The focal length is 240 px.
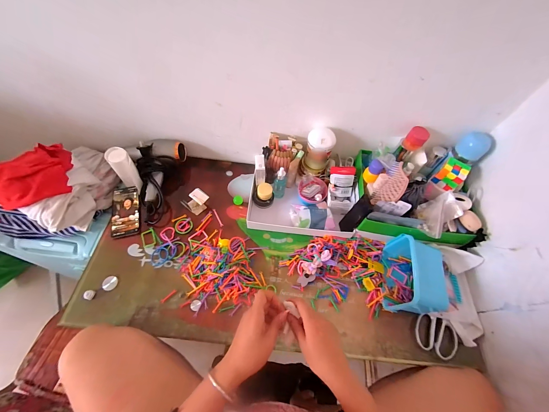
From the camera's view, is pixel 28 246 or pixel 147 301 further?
pixel 28 246

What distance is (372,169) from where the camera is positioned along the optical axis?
2.077 feet

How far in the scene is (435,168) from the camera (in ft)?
2.194

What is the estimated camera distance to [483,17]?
20.41 inches

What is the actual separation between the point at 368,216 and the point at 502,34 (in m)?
0.472

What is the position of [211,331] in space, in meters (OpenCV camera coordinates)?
(-0.146, 0.289, 0.558)

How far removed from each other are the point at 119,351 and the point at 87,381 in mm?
60

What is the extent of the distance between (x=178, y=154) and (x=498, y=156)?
0.833 m

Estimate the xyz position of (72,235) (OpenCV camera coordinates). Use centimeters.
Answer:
(-57.3, 8.5, 68.9)

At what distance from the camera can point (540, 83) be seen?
0.496 m

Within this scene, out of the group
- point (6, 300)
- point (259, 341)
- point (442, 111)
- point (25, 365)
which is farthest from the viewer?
point (6, 300)

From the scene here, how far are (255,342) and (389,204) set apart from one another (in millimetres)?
421

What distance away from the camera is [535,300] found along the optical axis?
470 mm

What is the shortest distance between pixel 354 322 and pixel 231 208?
0.441 metres

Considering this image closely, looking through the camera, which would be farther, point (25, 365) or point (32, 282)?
point (32, 282)

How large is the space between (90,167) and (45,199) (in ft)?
0.535

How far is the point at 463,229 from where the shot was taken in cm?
59.9

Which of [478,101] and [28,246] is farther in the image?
[28,246]

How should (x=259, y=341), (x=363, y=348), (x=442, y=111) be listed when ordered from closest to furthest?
(x=259, y=341), (x=363, y=348), (x=442, y=111)

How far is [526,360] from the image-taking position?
476mm

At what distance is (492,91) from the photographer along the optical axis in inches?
21.96

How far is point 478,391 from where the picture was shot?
49.6cm

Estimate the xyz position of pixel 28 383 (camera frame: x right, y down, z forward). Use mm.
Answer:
(-769, 555, 759)
